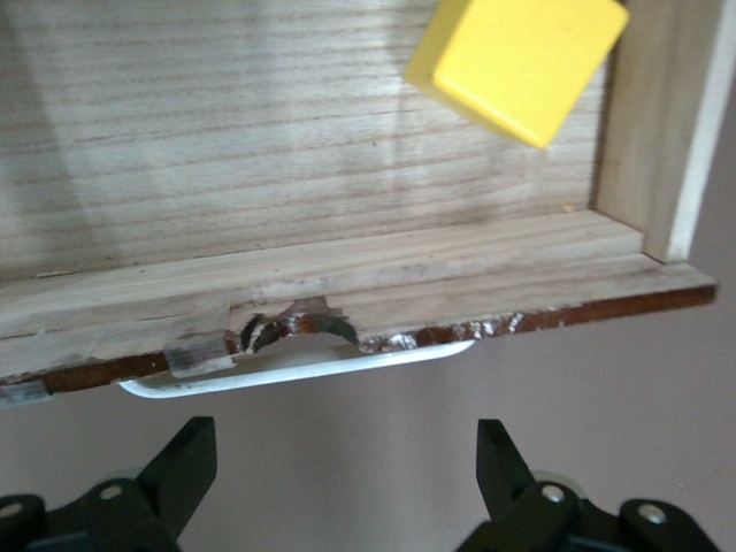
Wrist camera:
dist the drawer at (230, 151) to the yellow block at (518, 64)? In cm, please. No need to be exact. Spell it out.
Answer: twelve centimetres
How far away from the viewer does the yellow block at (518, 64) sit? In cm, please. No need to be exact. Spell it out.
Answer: fourteen centimetres
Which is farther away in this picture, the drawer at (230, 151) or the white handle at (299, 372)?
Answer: the white handle
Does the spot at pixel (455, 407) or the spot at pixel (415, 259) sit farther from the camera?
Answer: the spot at pixel (455, 407)
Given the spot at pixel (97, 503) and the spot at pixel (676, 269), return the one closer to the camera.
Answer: the spot at pixel (97, 503)
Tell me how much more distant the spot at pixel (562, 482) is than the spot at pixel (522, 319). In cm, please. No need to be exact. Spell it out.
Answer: twenty-six centimetres
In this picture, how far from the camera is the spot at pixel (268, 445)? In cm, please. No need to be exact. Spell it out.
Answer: thirty-seven centimetres
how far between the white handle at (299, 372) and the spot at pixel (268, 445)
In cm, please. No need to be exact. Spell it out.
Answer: nineteen centimetres
